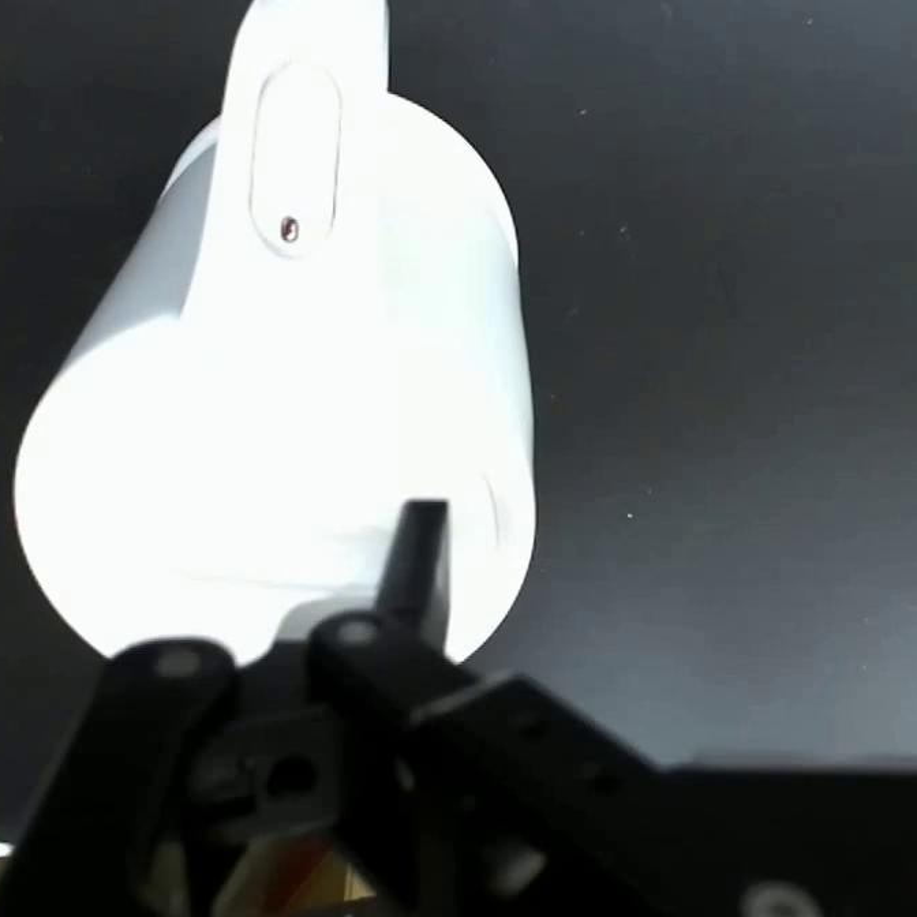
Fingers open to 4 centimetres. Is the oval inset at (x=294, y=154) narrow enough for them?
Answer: yes
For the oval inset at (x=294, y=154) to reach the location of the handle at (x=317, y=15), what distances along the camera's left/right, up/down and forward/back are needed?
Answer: right 0.2 centimetres, up 3.3 centimetres and forward 1.2 centimetres
